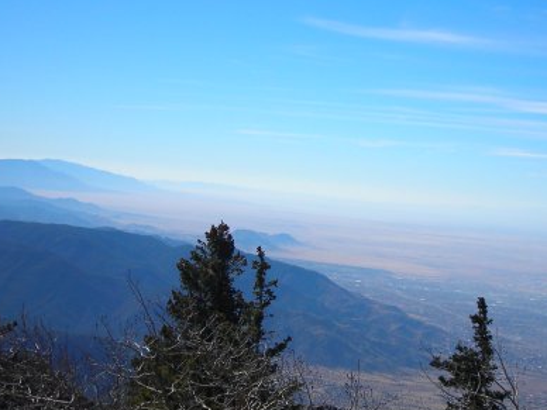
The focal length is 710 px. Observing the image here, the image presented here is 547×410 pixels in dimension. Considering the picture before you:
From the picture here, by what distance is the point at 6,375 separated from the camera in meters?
13.3

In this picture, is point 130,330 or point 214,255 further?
point 214,255

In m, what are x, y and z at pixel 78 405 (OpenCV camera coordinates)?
(-3.10, 3.21, 11.69)

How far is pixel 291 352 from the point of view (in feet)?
52.6

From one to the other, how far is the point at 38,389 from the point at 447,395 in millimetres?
7789

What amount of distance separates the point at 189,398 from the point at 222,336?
351 centimetres

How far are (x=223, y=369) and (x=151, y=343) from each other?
1.60 metres

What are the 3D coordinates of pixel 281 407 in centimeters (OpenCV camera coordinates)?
(13, 329, 1155)

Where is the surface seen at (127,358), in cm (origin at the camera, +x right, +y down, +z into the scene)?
(-258, 274, 1293)

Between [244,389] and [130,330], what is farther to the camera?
[130,330]

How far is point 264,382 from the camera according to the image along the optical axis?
11.5m

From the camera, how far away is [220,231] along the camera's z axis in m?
23.0

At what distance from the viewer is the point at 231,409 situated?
10.1 meters

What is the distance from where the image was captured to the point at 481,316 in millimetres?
18135

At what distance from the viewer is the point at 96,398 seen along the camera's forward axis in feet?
41.9

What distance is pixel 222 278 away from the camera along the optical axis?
70.7 feet

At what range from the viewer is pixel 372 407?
10820 millimetres

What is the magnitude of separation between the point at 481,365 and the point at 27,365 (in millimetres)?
8337

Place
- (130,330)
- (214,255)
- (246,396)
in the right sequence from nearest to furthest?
(246,396), (130,330), (214,255)

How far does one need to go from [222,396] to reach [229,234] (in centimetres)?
1127

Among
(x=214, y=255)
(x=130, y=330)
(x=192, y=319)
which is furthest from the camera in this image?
(x=214, y=255)

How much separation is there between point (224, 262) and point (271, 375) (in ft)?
33.1
